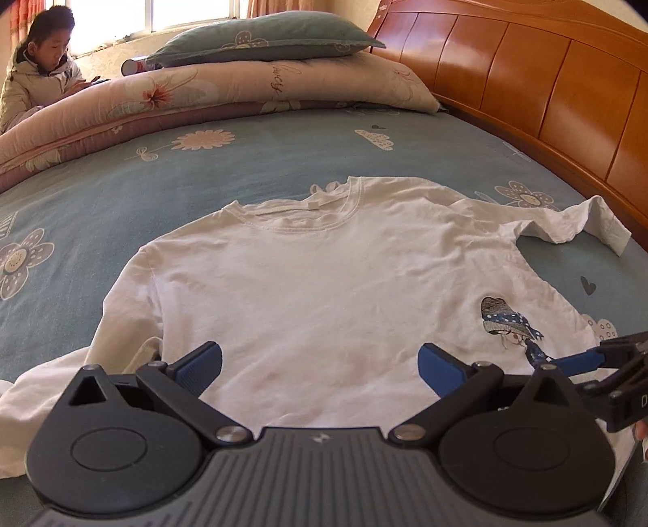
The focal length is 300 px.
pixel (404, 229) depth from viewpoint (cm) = 38
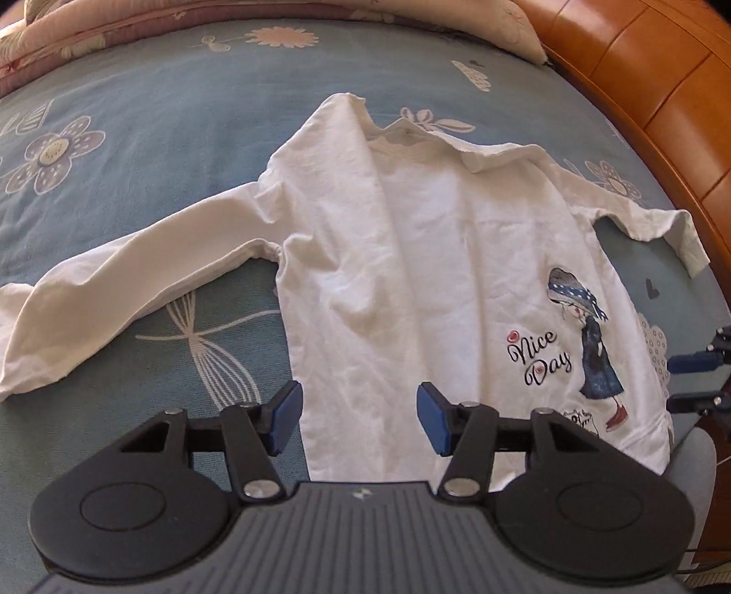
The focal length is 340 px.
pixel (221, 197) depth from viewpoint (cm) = 25
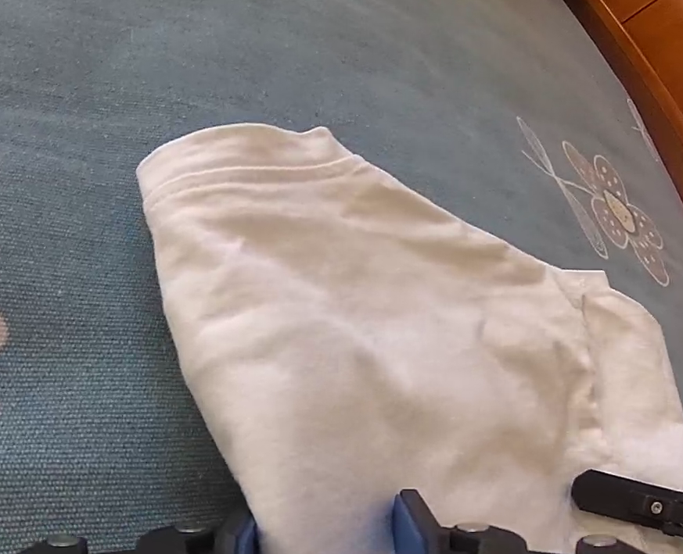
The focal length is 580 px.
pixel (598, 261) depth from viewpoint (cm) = 40
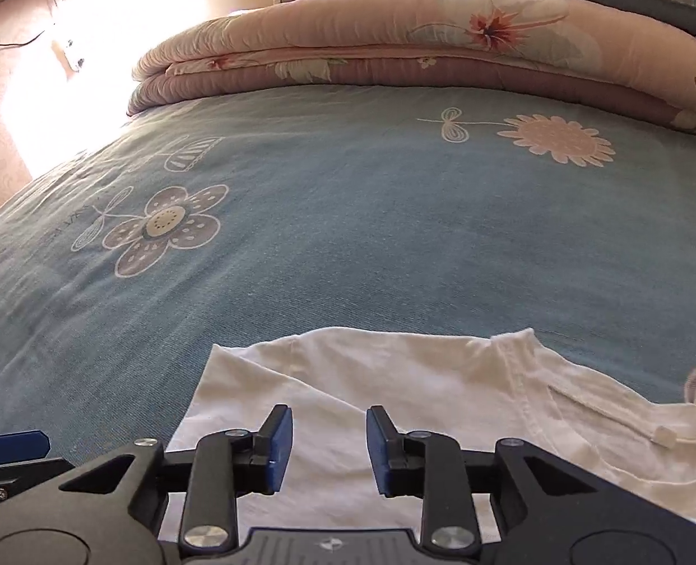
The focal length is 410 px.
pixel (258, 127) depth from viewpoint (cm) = 61
